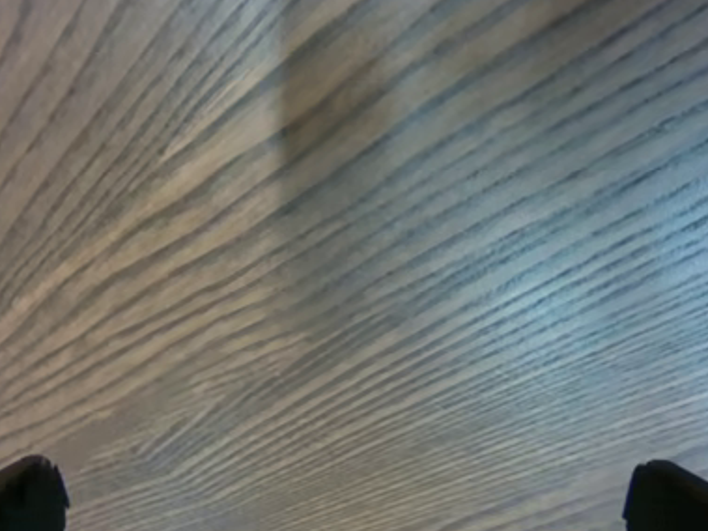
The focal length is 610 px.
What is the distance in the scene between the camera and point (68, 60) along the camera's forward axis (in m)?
0.15

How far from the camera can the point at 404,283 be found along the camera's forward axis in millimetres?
171

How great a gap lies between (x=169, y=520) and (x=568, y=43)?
0.26m

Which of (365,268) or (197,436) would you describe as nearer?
(365,268)

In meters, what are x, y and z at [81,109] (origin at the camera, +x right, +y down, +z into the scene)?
(-0.073, -0.042, 0.161)

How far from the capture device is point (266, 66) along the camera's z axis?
14.3cm

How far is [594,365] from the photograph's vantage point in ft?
0.57

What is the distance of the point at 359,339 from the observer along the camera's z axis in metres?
0.19

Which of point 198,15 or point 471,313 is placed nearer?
point 198,15

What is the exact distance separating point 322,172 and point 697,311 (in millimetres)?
103

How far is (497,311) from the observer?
17.0 cm

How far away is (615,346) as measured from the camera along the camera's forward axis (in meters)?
0.17

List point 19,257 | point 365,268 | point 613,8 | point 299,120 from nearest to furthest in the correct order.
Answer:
point 613,8
point 299,120
point 365,268
point 19,257

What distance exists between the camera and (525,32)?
12.7cm

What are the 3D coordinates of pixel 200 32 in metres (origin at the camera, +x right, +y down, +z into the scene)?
(-0.036, -0.054, 0.141)

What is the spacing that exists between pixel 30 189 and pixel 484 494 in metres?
0.18

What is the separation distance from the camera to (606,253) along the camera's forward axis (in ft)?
0.50

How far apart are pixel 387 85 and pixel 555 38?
0.04 metres

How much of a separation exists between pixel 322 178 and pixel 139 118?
51 millimetres

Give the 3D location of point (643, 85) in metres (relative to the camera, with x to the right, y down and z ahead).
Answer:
(0.061, -0.038, 0.128)

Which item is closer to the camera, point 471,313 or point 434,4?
point 434,4

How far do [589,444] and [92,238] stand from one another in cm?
16.9

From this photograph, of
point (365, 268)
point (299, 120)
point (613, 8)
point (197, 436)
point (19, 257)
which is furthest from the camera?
point (197, 436)
